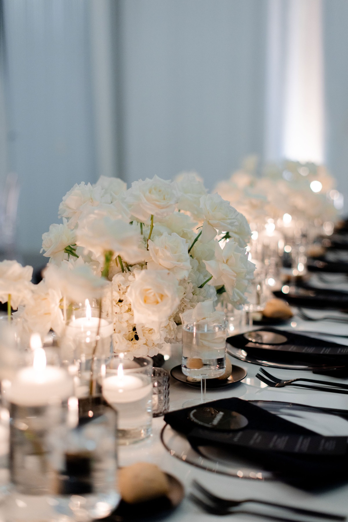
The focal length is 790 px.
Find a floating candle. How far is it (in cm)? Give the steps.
Position in the image: (39, 381)
Endpoints: (24, 405), (45, 354)
Size in pixels = sqrt((45 - 24)^2 + (405 - 354)^2) = 55 px
Real size: about 7.5 cm
Distance = focal length * real size / size in pixels = 790 * 7.5 / 55 = 107.7 cm
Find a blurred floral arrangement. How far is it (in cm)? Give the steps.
Position in the image: (283, 191)
Endpoints: (216, 185), (341, 197)
Size in pixels = sqrt((341 - 216)^2 + (197 - 185)^2) = 126 px
Real size: about 46.1 cm
Distance = focal length * real size / size in pixels = 790 * 46.1 / 126 = 289.0 cm
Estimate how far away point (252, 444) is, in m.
1.155
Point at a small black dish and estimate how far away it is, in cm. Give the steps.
Position in the image: (210, 382)
Endpoints: (171, 376), (246, 376)
Size in pixels = 246 - 171 = 75 px
Real size: about 13.7 cm
Distance = focal length * real size / size in pixels = 790 * 13.7 / 75 = 144.3 cm
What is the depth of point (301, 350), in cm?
160.5
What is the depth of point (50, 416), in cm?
101.8
